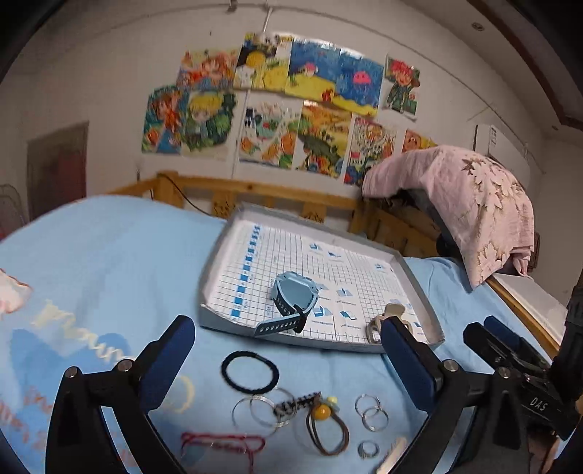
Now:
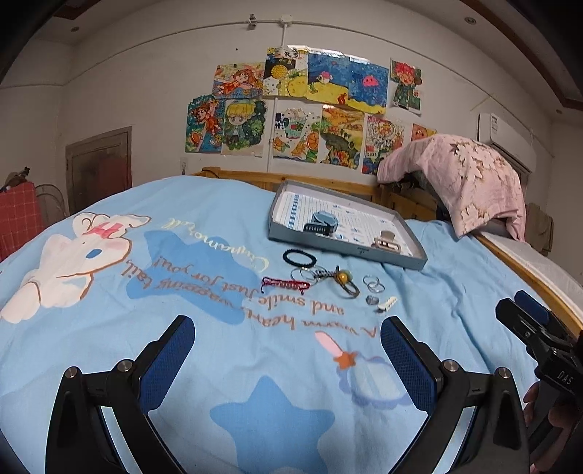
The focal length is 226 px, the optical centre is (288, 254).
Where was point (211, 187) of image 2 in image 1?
[123, 223]
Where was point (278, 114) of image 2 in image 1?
[249, 109]
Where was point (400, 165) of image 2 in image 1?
[392, 179]
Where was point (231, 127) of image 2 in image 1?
[194, 123]
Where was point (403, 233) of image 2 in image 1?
[407, 287]
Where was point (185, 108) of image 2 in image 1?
[145, 100]
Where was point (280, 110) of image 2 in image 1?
[252, 105]
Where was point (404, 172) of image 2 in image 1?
[398, 188]
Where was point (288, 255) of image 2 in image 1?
[230, 368]
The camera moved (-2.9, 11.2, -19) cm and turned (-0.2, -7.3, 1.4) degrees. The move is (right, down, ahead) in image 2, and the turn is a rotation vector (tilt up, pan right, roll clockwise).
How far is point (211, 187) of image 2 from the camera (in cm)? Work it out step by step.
Same point in image 1: (123, 223)
Lens distortion: too large to triangulate
Depth by eye ≈ 47.9 cm
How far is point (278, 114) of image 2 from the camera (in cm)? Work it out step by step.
Same point in image 1: (249, 109)
Lens distortion: too large to triangulate
Depth by eye ≈ 110.9 cm
